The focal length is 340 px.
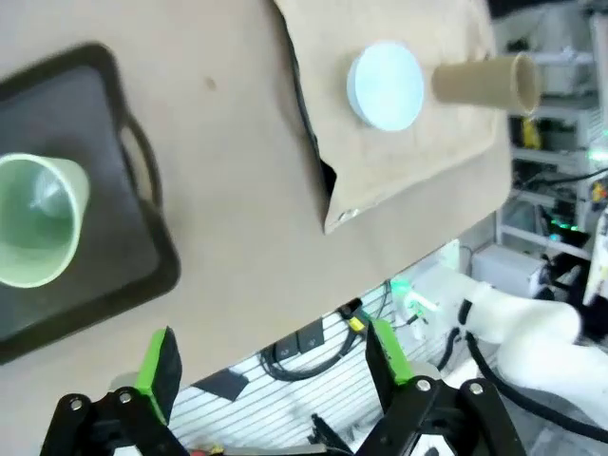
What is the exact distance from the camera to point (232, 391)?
0.636 m

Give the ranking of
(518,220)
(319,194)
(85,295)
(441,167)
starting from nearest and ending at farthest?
(85,295) → (319,194) → (441,167) → (518,220)

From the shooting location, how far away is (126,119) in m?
0.328

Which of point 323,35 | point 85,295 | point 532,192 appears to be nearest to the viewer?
point 85,295

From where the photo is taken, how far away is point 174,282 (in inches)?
14.65

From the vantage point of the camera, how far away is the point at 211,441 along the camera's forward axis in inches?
26.13

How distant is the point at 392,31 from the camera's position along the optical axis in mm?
433

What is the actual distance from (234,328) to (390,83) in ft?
1.255

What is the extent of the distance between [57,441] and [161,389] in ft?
0.145

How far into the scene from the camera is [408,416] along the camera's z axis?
0.280 ft

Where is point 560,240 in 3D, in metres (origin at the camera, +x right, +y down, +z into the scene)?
(1.941, 0.041, 2.023)

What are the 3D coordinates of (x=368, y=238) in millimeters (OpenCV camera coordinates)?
(109, 6, 519)

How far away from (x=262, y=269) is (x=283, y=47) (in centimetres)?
28.6

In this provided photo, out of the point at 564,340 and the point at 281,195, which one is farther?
the point at 564,340

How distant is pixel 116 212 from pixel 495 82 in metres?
0.506

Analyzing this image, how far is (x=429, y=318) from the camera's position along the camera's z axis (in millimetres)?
769

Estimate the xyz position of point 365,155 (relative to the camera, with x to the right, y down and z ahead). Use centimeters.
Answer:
(9.6, -11.2, 46.7)

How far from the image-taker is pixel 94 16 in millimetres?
276

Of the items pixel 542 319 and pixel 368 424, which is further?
pixel 368 424

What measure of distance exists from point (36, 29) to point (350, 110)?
0.405 m

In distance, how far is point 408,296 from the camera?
78.1 centimetres

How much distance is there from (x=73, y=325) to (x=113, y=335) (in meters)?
0.059

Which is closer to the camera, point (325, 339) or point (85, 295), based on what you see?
point (85, 295)
